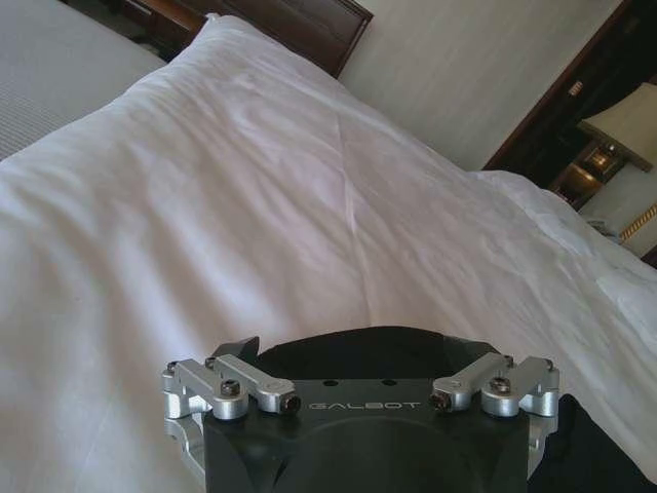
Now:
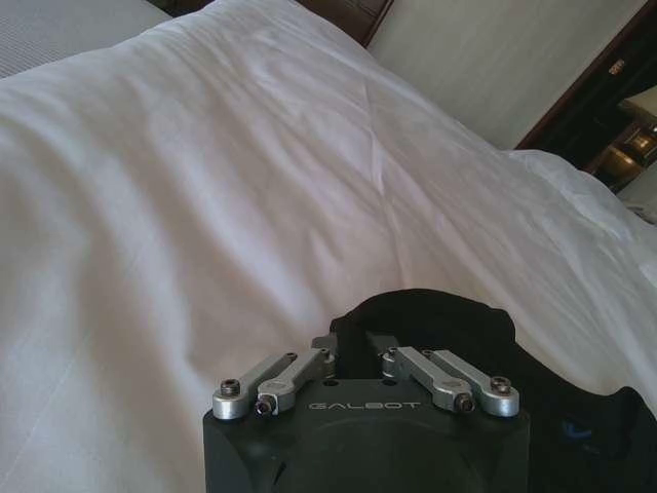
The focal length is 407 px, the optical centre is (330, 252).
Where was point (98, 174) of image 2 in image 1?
[110, 240]
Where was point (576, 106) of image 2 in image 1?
[541, 124]
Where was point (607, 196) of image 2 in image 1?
[568, 213]
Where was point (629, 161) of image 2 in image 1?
[590, 178]
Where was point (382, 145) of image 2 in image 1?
[353, 184]
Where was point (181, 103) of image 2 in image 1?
[173, 163]
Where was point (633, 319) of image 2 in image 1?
[584, 333]
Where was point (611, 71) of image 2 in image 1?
[571, 92]
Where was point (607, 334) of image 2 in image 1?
[559, 349]
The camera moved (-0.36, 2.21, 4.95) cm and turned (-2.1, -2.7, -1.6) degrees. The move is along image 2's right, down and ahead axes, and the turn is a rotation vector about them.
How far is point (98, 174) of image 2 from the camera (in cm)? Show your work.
In image 1: (110, 240)
Lens distortion: small
With the camera's turn undone = (110, 240) rotated by (2.1, 2.7, 1.6) degrees = (134, 220)
Disparity in y = 220 - 174 = 46 px
Pixels from centre = 220 - 252 = -32 px
Depth = (focal length · move down - pixels from centre · move ahead) / disparity = (407 · 2.21 - (-32) · 4.95) / 46 = (899.47 - (-158.4)) / 46 = 1057.87 / 46 = 23.0 cm
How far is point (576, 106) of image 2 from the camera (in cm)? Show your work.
In image 1: (541, 124)
Lens distortion: small
With the camera's turn undone = (541, 124) rotated by (2.1, 2.7, 1.6) degrees = (573, 110)
Disparity in y = 110 - 106 = 4 px, too small to triangulate
Depth ≈ 304.0 cm
